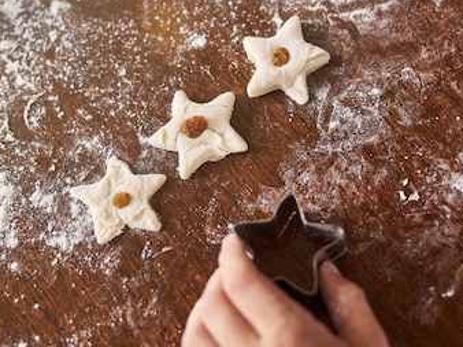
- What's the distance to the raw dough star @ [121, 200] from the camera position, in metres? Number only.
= 0.575
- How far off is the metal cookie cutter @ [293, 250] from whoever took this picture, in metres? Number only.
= 0.558
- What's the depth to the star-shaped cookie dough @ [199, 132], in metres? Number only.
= 0.588
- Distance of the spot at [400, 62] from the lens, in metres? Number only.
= 0.600
